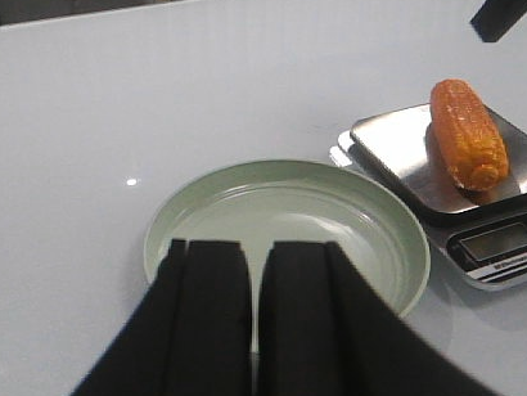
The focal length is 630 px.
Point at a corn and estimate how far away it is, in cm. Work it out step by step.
Pixel: (471, 145)
Edges: (439, 145), (494, 123)
Size in the image = sqrt((494 - 439)**2 + (145 - 123)**2) = 59 px
Physical size ~ 4.2 cm
Depth = focal length * physical size / size in the image = 630 * 4.2 / 59 = 44.8 cm
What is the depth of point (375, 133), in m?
0.540
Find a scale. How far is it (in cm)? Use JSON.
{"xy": [508, 235], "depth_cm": 45.1}
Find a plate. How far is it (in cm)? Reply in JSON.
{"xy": [257, 203], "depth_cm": 50.6}
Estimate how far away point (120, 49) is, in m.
0.787
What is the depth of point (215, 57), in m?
0.762
